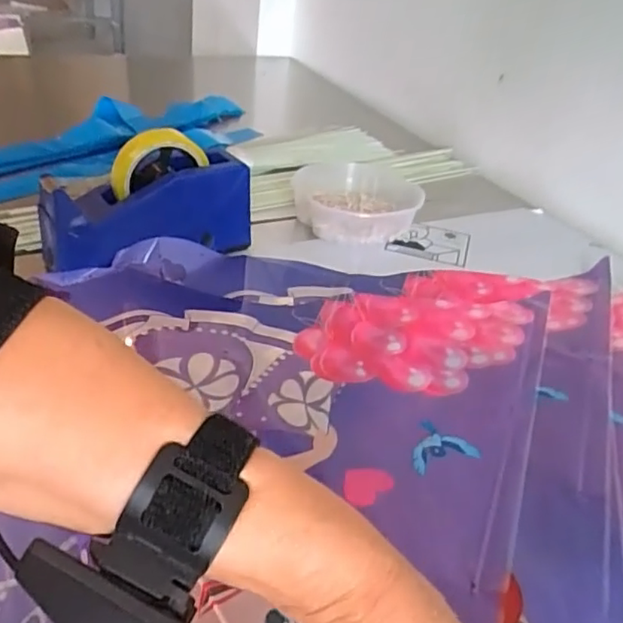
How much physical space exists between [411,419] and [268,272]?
0.242 m

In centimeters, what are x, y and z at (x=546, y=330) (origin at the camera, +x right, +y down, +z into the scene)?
(22.6, 1.8, 57.1)

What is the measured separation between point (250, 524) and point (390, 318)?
389 millimetres

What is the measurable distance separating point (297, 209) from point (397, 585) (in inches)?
22.76

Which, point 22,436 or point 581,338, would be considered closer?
point 22,436

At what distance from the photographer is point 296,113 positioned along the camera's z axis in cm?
129.5

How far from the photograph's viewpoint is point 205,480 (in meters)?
0.205

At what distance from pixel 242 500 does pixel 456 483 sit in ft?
0.767

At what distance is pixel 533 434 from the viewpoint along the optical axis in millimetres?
446

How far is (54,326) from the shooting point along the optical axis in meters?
0.211

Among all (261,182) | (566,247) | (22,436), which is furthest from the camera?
(261,182)

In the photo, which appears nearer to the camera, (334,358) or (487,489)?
(487,489)

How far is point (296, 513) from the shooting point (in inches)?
8.20

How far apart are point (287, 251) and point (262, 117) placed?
30.95 inches

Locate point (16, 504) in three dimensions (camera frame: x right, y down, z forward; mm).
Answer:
(-108, 71, 218)

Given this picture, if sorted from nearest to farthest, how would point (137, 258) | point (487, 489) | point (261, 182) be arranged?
point (487, 489) → point (137, 258) → point (261, 182)

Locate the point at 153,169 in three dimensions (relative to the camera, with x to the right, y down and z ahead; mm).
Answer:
(-157, -141, 591)

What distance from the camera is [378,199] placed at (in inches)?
30.22

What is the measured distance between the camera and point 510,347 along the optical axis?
21.44 inches

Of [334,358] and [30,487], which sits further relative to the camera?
[334,358]

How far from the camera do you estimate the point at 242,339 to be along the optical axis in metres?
0.518

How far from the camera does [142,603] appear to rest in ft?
0.674

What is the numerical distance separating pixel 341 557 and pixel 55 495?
0.102 m
